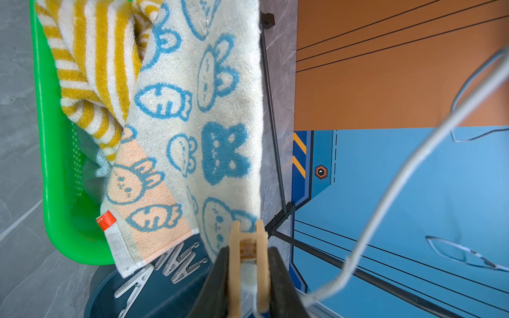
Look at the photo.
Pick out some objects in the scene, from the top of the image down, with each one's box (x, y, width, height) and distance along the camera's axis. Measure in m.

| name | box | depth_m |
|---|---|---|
| green plastic basket | [30, 0, 84, 265] | 0.183 |
| yellow striped towel | [35, 0, 127, 162] | 0.161 |
| black metal drying rack | [260, 13, 202, 305] | 0.493 |
| gray cloth | [76, 126, 35, 77] | 0.239 |
| dark blue plastic bin | [84, 235, 127, 83] | 0.342 |
| white plastic clothespin | [162, 241, 37, 35] | 0.352 |
| white plastic clothespin | [154, 246, 22, 25] | 0.339 |
| white plastic clothespin | [171, 252, 37, 32] | 0.365 |
| white plastic clothespin | [114, 264, 40, 54] | 0.305 |

